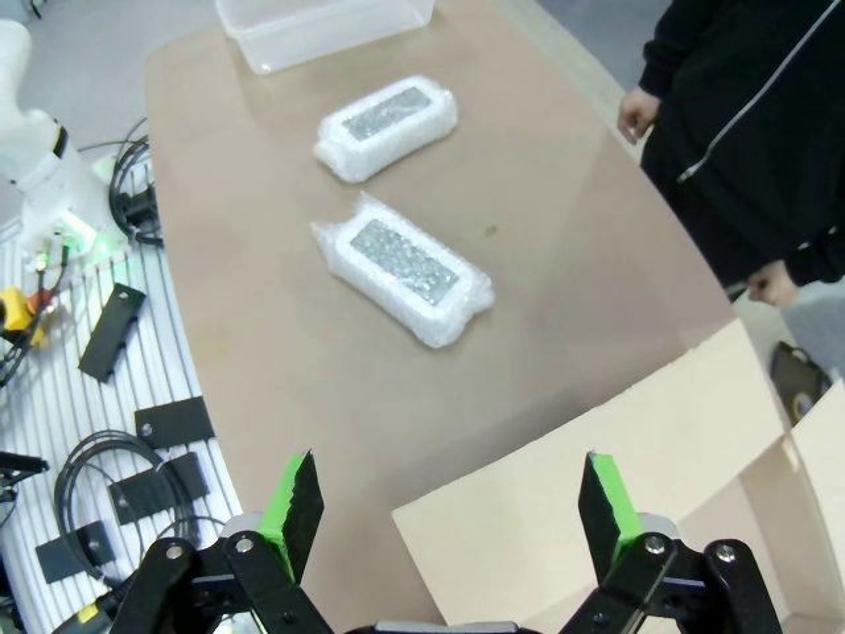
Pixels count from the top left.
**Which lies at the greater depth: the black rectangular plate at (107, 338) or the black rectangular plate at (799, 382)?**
The black rectangular plate at (799, 382) is more distant.

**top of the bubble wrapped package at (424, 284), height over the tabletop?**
Its top is 5.1 cm up.

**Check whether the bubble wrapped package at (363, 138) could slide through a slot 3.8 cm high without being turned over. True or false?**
false

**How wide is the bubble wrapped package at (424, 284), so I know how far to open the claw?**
Around 8.2 cm, I'd say.

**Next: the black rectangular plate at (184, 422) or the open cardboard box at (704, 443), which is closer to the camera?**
Pretty sure it's the open cardboard box.

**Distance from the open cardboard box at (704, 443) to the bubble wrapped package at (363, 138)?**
approx 46.1 cm

